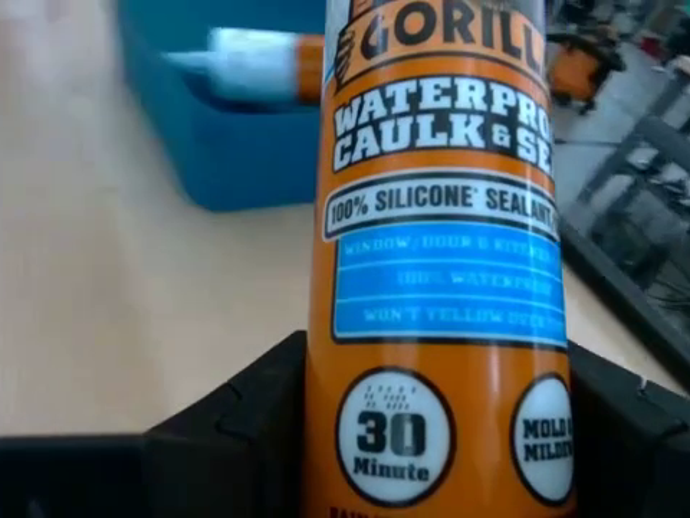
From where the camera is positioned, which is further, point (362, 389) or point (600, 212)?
point (600, 212)

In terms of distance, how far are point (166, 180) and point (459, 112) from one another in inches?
8.96

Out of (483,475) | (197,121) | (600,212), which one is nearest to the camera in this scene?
(483,475)

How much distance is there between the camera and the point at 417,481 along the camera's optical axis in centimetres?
6.3

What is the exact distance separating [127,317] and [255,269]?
0.065 metres

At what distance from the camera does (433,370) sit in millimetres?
66

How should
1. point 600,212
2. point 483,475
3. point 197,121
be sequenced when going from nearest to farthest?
point 483,475 < point 197,121 < point 600,212

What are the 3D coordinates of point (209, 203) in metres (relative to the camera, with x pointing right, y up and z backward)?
(-0.073, 0.030, -0.257)

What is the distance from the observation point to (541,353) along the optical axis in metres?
0.069

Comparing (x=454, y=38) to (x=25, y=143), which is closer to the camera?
(x=454, y=38)

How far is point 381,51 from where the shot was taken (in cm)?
8.2

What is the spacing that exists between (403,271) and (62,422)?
0.151 meters

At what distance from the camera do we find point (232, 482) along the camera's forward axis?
0.170 feet

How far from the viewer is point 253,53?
0.854 ft

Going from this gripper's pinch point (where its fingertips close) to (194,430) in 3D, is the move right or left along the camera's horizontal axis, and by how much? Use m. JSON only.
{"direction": "left", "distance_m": 0.036}

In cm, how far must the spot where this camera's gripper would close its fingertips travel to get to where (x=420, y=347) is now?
4.2

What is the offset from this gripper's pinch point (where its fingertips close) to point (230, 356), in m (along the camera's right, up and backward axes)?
(-0.066, -0.022, -0.094)

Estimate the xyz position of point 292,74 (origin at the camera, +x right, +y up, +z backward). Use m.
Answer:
(-0.029, 0.103, -0.261)

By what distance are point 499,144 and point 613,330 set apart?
290 mm

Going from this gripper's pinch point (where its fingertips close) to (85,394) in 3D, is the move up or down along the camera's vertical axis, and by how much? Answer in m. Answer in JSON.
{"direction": "down", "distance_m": 0.030}

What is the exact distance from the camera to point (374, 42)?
8.3cm

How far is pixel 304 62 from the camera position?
0.857ft

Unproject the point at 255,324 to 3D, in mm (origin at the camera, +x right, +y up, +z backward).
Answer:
(-41, -31, -218)

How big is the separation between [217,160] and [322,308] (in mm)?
178

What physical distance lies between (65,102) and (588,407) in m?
0.322

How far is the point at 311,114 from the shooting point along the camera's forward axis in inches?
9.44

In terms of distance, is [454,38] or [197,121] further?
[197,121]
